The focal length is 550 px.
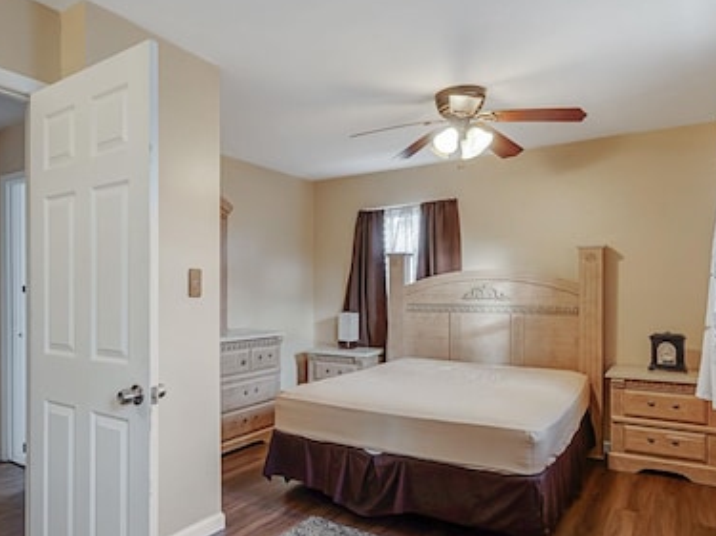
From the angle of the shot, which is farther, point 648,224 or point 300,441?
point 648,224

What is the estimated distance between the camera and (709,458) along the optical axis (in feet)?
13.0

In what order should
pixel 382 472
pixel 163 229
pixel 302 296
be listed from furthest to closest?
pixel 302 296
pixel 382 472
pixel 163 229

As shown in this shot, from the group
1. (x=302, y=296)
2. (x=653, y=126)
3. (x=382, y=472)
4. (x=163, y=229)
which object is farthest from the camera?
(x=302, y=296)

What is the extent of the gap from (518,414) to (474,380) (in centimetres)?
98

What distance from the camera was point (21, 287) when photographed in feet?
12.4

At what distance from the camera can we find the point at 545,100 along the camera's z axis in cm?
373

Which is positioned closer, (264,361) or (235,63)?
(235,63)

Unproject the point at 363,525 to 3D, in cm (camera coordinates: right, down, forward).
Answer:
(2, 144, 303)

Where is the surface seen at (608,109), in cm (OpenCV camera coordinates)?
(163, -105, 400)

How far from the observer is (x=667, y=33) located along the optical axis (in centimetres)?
284

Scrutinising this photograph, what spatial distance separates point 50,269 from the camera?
2027 millimetres

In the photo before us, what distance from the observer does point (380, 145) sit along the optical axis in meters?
4.74

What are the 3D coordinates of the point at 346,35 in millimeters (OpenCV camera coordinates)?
(-75, -1100, 2661)

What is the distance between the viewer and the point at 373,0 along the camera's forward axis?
237 cm

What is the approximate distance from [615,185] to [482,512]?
3.02m

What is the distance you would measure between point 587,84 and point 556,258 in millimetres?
1804

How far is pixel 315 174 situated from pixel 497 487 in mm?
3860

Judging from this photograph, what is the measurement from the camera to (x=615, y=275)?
4.72 m

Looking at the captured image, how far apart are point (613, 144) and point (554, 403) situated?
2390 millimetres

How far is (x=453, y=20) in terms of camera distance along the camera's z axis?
2571mm

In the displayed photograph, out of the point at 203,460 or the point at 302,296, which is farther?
the point at 302,296

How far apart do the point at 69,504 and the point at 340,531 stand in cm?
149
